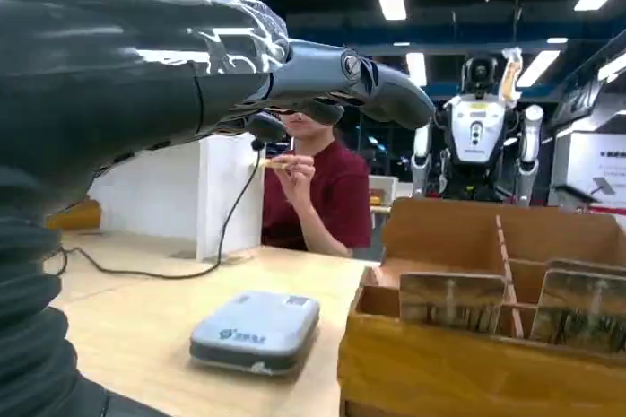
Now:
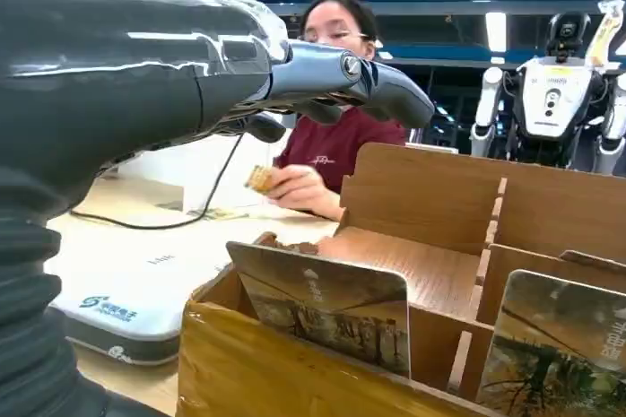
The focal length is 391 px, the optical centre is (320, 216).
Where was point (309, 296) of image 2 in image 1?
[444, 298]
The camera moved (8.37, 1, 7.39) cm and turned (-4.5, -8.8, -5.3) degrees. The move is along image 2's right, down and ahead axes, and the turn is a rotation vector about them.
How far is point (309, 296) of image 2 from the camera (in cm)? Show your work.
Match in image 1: (444, 298)
Lens distortion: small
Without the rotation = (444, 298) rotated by (4.5, 8.8, 5.3) degrees = (504, 285)
Shift in x = 504 - 309 = 195 px
Pixels from centre = 504 - 320 = 184 px
Depth = (focal length · move right - pixels from centre · move ahead) / shift = (391 · 8.37 - 184 · 7.39) / 195 = (3272.67 - 1359.76) / 195 = 1912.91 / 195 = 9.8 cm
